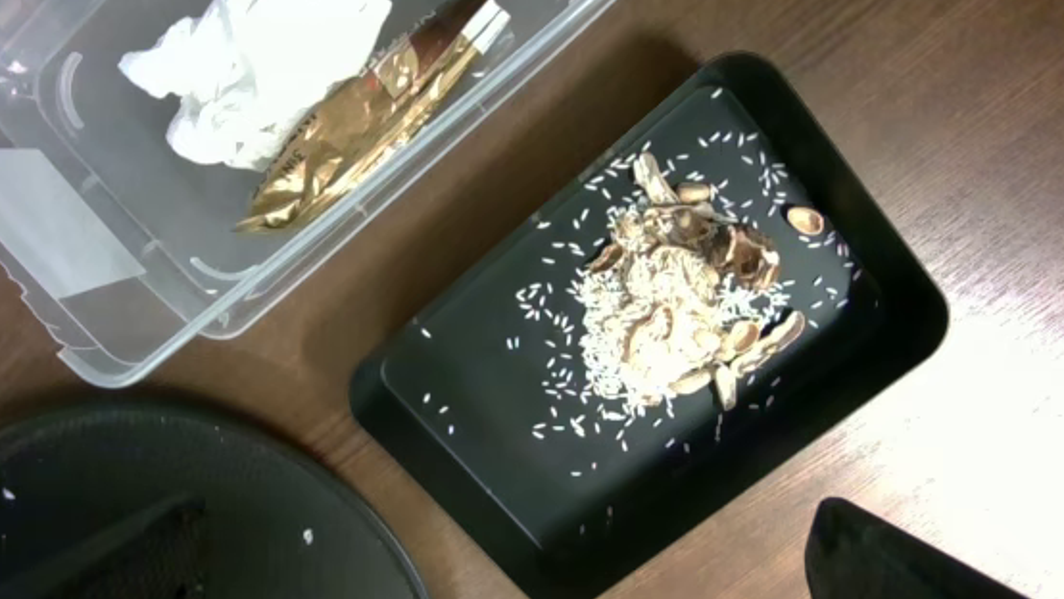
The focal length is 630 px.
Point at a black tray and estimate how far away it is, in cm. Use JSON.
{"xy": [571, 503], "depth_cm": 38.2}
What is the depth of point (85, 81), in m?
0.338
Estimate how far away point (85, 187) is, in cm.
33.9
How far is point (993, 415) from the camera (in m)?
0.362
